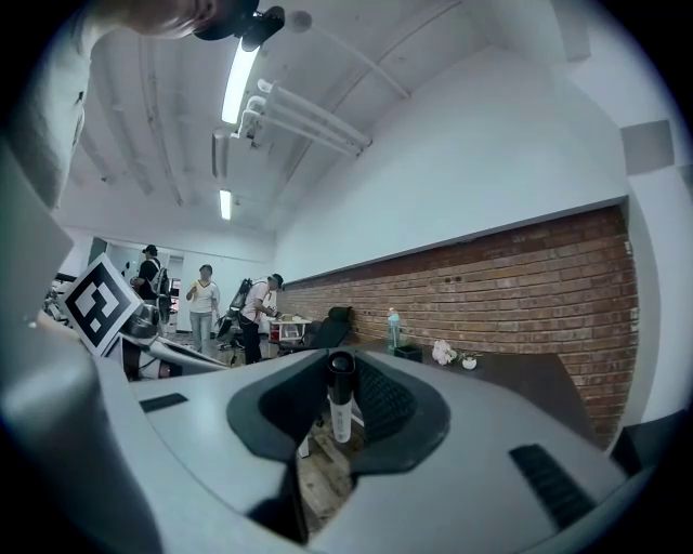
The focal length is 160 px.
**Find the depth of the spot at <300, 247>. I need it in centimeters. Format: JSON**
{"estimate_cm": 297}

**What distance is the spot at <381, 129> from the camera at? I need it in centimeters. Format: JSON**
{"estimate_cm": 149}

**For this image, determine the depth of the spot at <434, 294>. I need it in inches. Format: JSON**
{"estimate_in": 42}

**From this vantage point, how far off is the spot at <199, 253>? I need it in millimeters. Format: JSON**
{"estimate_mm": 3558}

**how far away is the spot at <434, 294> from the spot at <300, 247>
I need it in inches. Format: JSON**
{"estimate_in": 98}

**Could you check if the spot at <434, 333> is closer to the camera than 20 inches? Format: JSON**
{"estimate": false}

